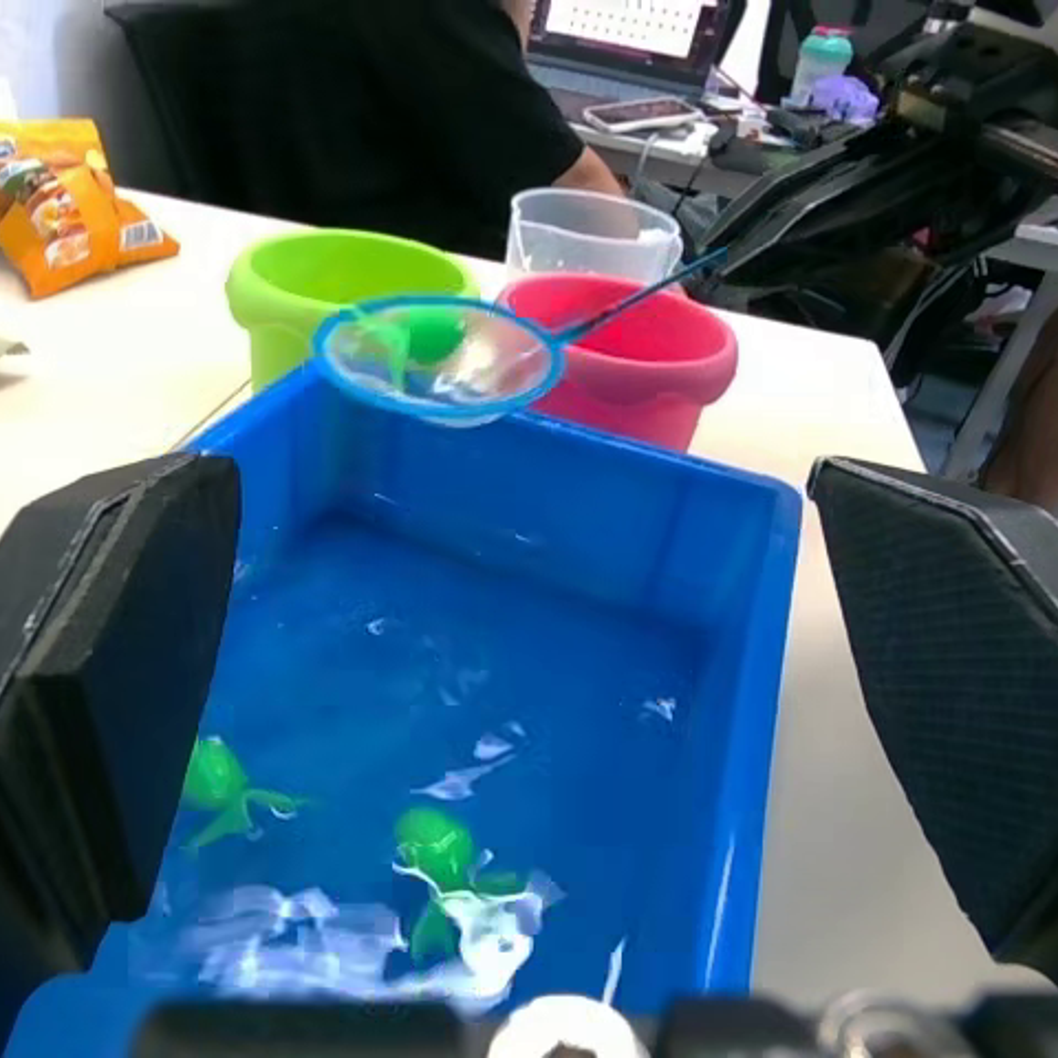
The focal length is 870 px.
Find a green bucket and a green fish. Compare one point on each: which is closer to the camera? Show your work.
Green bucket: at (375, 270), depth ≈ 45.7 cm
Green fish: at (219, 783), depth ≈ 24.2 cm
Compare the depths: 24.2 < 45.7
Closer to the camera: green fish
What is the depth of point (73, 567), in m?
0.065
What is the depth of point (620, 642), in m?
0.329
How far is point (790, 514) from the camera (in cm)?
28.8
